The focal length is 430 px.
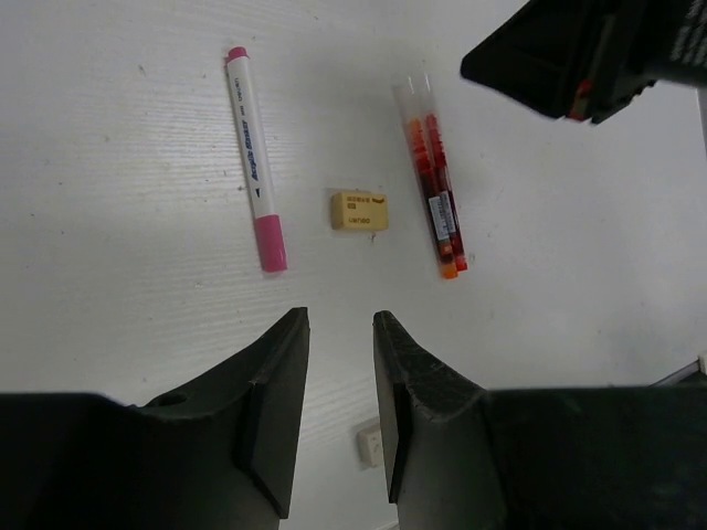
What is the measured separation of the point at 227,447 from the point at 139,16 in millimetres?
231

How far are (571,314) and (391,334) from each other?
0.324 m

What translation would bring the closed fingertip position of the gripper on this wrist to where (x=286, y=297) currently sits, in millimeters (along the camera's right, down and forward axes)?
(-33, -2, 92)

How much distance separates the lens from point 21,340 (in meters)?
0.178

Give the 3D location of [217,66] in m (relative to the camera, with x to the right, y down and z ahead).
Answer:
(-0.075, -0.110, 0.230)

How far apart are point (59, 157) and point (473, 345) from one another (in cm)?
27.2

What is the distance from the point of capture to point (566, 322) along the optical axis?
378 millimetres

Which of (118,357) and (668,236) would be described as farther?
(668,236)

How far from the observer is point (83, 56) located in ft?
0.648

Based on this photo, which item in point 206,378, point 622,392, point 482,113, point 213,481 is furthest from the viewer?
point 482,113

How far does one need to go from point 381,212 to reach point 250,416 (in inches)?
7.96

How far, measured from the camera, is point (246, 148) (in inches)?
9.06

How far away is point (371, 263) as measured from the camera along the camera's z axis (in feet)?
0.897

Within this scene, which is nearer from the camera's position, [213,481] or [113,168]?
[213,481]

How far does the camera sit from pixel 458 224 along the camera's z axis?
1.003 ft

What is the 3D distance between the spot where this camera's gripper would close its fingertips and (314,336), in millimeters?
103

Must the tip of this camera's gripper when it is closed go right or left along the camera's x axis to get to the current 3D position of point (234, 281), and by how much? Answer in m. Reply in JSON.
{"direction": "left", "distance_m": 0.058}

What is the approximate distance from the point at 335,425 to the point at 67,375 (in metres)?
0.138

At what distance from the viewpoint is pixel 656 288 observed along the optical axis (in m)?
0.472

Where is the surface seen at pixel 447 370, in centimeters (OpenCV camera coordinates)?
(1.9, 2.1, 9.1)

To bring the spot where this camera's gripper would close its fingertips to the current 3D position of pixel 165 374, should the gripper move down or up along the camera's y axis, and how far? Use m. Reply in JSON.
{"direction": "down", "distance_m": 0.033}

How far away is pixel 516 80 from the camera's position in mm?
237

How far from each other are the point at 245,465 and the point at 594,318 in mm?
410

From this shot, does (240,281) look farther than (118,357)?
Yes

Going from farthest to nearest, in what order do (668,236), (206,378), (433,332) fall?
(668,236), (433,332), (206,378)

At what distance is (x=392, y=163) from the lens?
0.289 m

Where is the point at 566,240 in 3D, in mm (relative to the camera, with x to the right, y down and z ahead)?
(188, -28, 386)
